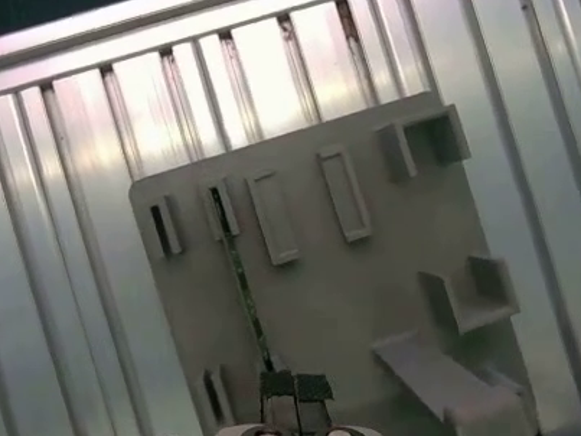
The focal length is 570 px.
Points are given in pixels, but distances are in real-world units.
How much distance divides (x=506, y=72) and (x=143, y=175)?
246 mm

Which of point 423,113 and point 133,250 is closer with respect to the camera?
point 423,113

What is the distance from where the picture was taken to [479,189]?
37.8 centimetres

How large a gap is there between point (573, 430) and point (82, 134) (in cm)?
36.8

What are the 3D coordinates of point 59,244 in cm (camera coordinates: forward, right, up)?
(35.6, -14.6, -1.7)

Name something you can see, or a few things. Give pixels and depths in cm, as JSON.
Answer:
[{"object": "grey tray", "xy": [372, 299], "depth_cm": 36.5}, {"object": "bench", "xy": [13, 256], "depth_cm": 35.1}]

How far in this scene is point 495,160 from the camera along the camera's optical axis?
0.378 metres

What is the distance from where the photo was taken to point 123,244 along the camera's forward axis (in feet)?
1.172

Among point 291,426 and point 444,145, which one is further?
point 444,145

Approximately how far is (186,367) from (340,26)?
0.237 m

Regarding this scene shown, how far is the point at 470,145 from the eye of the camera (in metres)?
0.377

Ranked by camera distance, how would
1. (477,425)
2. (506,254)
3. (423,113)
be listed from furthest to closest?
(506,254)
(423,113)
(477,425)

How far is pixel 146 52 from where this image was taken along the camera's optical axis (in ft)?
1.166

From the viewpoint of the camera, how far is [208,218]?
35.3 cm

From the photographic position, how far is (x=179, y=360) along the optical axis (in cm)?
35.7

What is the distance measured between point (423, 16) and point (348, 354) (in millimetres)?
222

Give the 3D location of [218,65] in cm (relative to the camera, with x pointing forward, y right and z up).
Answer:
(36.0, -4.6, 9.8)

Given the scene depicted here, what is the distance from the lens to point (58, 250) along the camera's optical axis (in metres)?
0.355
